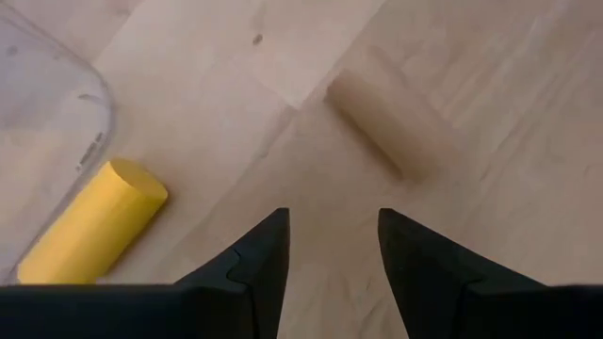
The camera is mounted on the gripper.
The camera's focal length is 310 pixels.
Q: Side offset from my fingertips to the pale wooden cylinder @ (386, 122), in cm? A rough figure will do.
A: right 3
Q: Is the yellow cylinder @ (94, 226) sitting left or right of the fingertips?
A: left
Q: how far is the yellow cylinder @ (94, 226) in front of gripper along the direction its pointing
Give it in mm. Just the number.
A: 12
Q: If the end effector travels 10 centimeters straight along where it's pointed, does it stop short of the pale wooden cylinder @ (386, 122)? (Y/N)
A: N
